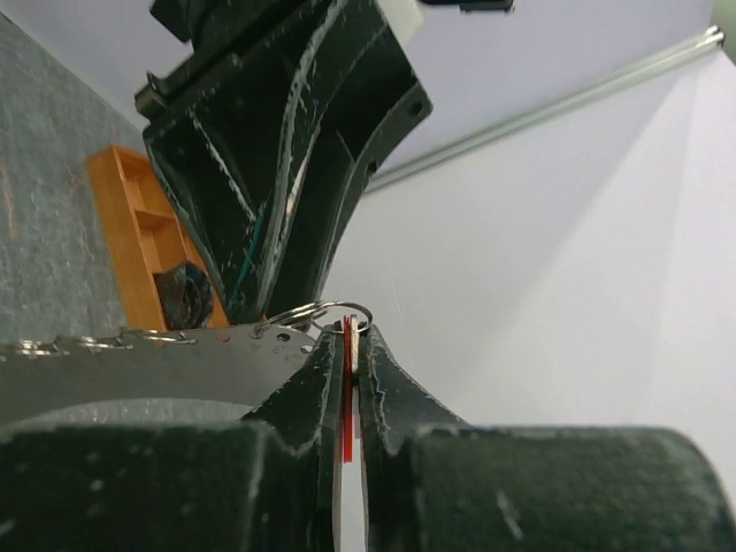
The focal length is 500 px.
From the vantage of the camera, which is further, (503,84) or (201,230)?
(503,84)

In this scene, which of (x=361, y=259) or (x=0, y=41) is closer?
(x=0, y=41)

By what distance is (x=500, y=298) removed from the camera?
2.855 ft

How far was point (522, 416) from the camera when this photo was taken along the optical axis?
2.562 ft

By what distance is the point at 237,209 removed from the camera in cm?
17.7

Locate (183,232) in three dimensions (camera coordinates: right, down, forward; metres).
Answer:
(-0.264, -0.061, 0.703)

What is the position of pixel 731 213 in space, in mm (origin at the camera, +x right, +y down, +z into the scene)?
(569, -98, 783)

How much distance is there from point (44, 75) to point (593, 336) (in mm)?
860

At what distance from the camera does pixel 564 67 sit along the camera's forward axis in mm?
894

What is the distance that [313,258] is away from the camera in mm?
191

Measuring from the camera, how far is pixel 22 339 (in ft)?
1.52

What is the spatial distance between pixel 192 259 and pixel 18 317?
0.922ft

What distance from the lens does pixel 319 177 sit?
0.20 metres

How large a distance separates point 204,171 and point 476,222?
2.638 feet

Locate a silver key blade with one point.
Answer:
[91,370]

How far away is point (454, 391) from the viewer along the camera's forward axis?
0.83m

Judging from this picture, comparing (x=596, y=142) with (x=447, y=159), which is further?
(x=447, y=159)

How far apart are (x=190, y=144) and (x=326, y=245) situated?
63 millimetres
